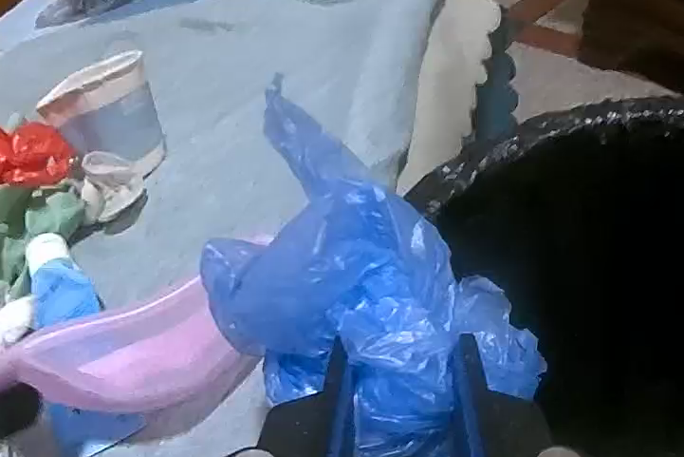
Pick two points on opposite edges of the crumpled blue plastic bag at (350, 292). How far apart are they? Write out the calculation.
Physical size: about 5.7 cm
Edges: (264, 384), (423, 217)
Size in pixels = sqrt((423 - 264)^2 + (384 - 217)^2) = 231 px
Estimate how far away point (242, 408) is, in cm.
22.2
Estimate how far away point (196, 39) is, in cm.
49.6
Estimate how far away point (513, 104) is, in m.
0.603
